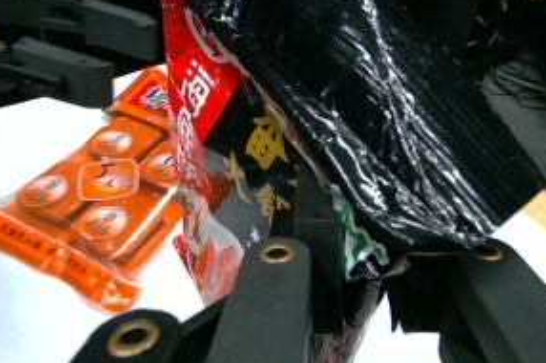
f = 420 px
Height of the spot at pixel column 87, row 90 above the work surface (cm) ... 21
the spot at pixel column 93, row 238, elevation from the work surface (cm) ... 2
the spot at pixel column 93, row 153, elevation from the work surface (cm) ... 2
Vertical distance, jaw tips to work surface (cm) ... 24
